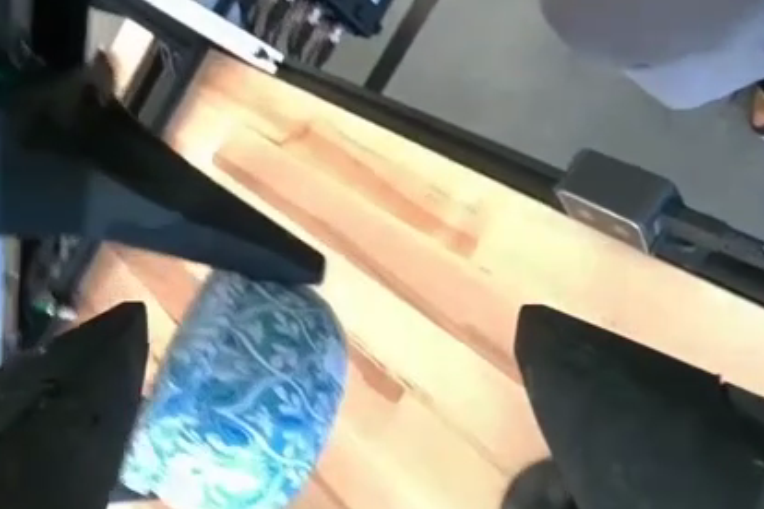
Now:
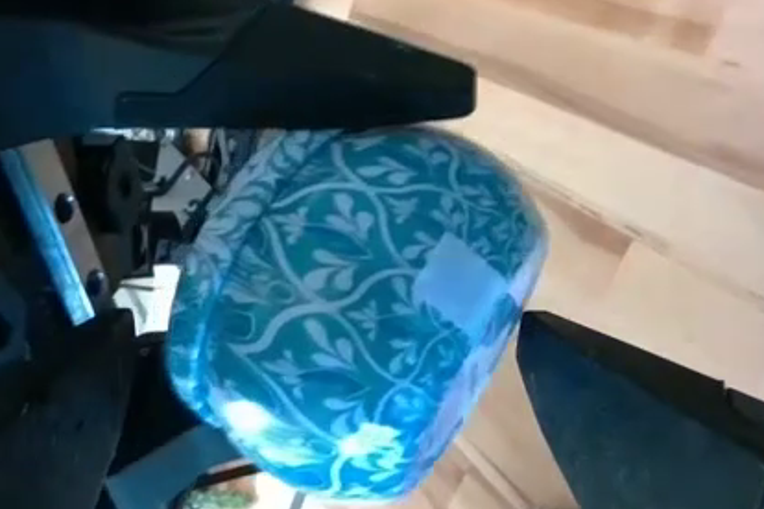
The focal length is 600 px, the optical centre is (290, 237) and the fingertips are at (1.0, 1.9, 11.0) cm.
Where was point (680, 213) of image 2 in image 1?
[439, 374]
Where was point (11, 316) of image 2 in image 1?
out of view
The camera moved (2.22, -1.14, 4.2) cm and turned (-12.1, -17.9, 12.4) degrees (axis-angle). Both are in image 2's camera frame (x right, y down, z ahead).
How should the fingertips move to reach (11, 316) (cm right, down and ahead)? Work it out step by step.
Match in image 1: out of view, so can't triangulate
Depth by eye: about 12.2 cm
Right of the camera = (x - centre x) * depth / focal length = (11 - 290) * 12.2 / 600 = -5.7 cm
Down from the camera = (y - centre y) * depth / focal length = (316 - 237) * 12.2 / 600 = 1.6 cm
From the fingertips = (right, down, depth) - fingertips = (-5.7, 1.6, 12.2) - (1.0, 1.9, 11.0) = (-6.7, -0.3, 1.2) cm
Between the fingers? no
